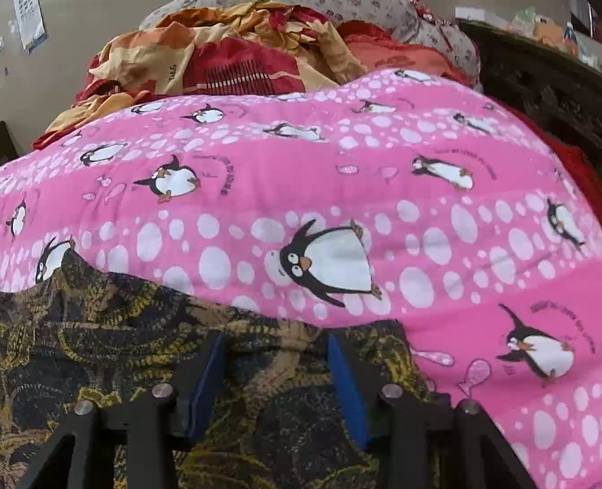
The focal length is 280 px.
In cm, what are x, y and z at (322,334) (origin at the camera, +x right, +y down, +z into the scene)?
(0.9, 3.7, 10.8)

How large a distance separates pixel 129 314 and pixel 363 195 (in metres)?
0.144

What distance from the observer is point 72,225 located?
0.489 ft

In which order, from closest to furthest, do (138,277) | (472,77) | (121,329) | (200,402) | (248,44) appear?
(200,402)
(121,329)
(138,277)
(248,44)
(472,77)

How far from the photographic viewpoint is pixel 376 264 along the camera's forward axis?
147mm

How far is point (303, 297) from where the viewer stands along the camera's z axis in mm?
135

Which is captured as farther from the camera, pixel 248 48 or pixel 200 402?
pixel 248 48

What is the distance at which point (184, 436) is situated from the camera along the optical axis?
0.055m

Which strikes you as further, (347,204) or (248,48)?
(248,48)

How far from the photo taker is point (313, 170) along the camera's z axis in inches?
6.77

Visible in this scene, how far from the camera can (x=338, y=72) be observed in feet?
1.882

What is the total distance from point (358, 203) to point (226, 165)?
90 millimetres

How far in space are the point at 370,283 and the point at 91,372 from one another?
0.497 ft

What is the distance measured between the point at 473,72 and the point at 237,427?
3.461 feet

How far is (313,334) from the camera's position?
0.353 ft

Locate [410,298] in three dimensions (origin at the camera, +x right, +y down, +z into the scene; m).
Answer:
(0.059, 0.028, 0.137)

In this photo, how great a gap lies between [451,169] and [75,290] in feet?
0.852

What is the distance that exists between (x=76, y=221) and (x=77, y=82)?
1.353 meters

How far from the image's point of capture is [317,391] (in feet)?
0.307

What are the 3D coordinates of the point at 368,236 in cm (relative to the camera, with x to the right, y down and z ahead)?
(3.8, -0.5, 15.2)

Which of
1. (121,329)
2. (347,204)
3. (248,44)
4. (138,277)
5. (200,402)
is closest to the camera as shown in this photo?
(200,402)

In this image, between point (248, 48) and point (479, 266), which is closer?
point (479, 266)

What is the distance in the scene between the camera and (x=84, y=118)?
31.5 cm
